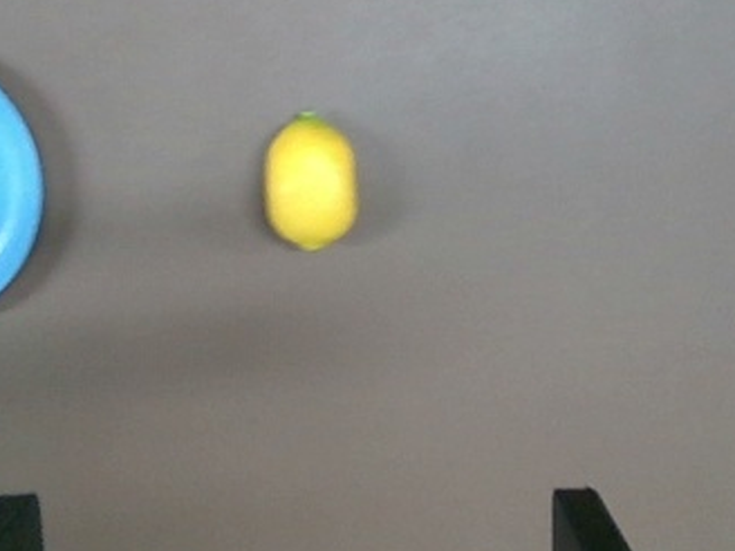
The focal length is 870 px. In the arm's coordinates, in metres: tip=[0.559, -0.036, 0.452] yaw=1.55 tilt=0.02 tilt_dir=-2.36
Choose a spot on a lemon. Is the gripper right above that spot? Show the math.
Lemon: at (310, 184)
Spot straight below the gripper: (343, 216)
Gap right in the picture: about -0.021 m
Gap up in the picture: about 0.022 m
Picture right, in the arm's axes = (cos(yaw), sin(yaw)) = (cos(1.55), sin(1.55)) = (0.021, 1.000)
Picture up, in the arm's axes = (-sin(yaw), cos(yaw)) = (-1.000, 0.021)
Move = gap right * picture right + gap up * picture up = -0.021 * (0.021, 1.000) + 0.022 * (-1.000, 0.021) = (-0.022, -0.021) m
Target = tip + move = (0.559, -0.036) + (-0.022, -0.021) = (0.537, -0.057) m
Distance to move = sqrt((-0.022)^2 + (-0.021)^2) = 0.030 m
Lined up (within 0.02 m)? 0.030 >= 0.02, so no
